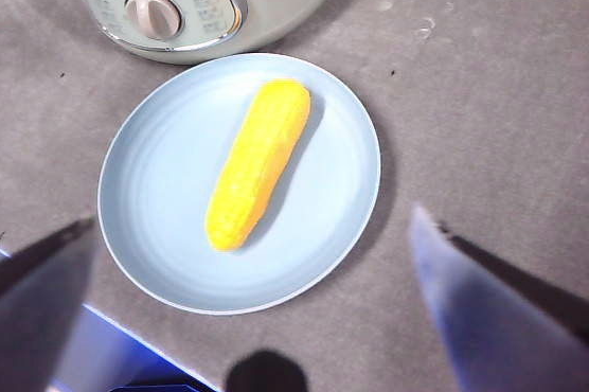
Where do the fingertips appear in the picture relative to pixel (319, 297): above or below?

above

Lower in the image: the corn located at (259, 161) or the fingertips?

the fingertips

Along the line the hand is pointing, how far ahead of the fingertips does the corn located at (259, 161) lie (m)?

0.171

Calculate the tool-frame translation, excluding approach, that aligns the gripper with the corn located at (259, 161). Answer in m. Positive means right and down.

0.001, 0.057

